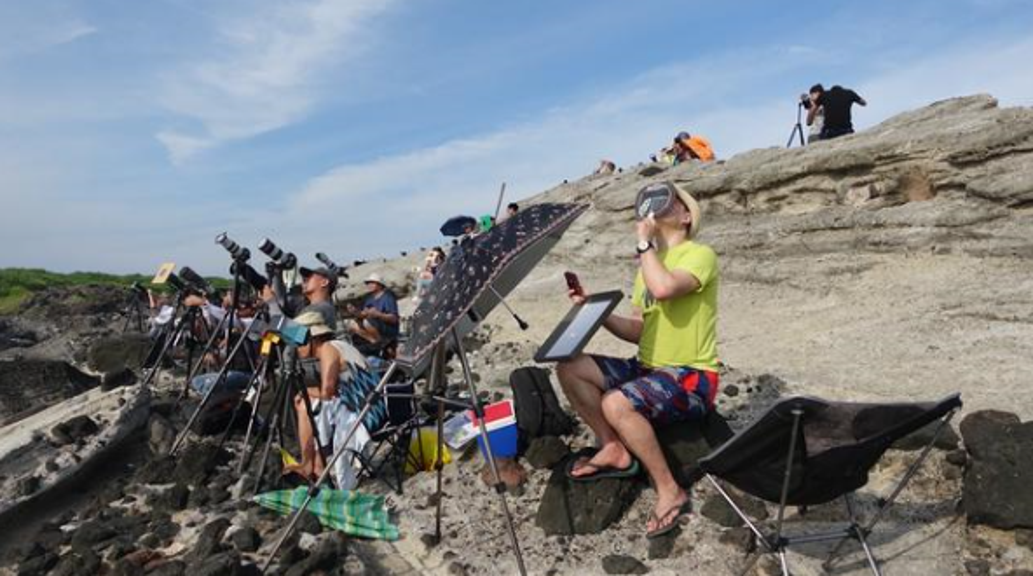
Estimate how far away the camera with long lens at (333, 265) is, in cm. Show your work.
Edge pixels: (315, 254), (348, 277)
True size ≈ 43.9 cm
Size in the image = √((348 − 315)² + (277 − 254)²) = 40 px
Focal length ≈ 720 px
Depth = focal length × true size / size in the image = 720 × 43.9 / 40 = 790.2 cm
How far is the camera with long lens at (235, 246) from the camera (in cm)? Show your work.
Edge pixels: (216, 235), (248, 259)
True size ≈ 37.8 cm
Size in the image = √((248 − 216)² + (259 − 235)²) = 40 px
Depth = focal length × true size / size in the image = 720 × 37.8 / 40 = 680.4 cm
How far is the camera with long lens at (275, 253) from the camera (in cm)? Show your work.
Edge pixels: (259, 243), (296, 265)
True size ≈ 37.3 cm
Size in the image = √((296 − 259)² + (265 − 243)²) = 43 px
Depth = focal length × true size / size in the image = 720 × 37.3 / 43 = 624.6 cm
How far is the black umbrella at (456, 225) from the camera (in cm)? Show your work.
Edge pixels: (439, 231), (476, 219)
True size ≈ 26.3 cm
Size in the image = √((476 − 439)² + (231 − 219)²) = 39 px
Depth = focal length × true size / size in the image = 720 × 26.3 / 39 = 485.5 cm
